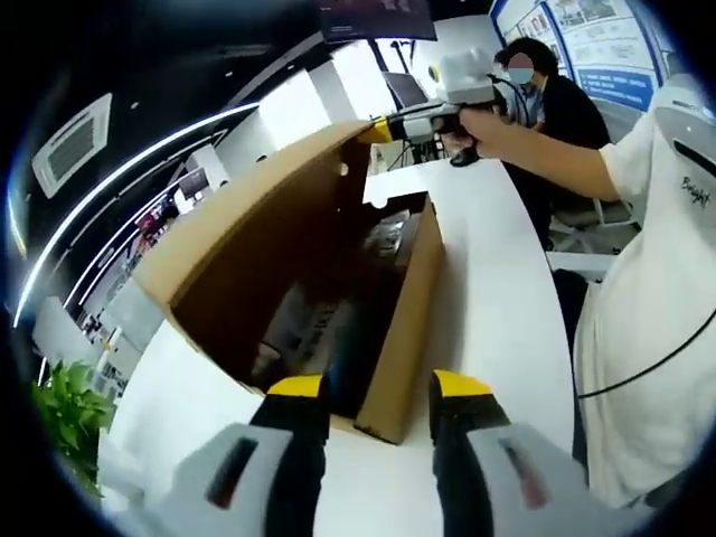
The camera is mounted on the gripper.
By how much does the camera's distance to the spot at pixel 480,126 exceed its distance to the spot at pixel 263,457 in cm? 18.8 cm
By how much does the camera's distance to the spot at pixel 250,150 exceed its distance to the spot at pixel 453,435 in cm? 455.3 cm
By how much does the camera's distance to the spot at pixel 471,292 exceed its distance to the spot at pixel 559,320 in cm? 8.2 cm
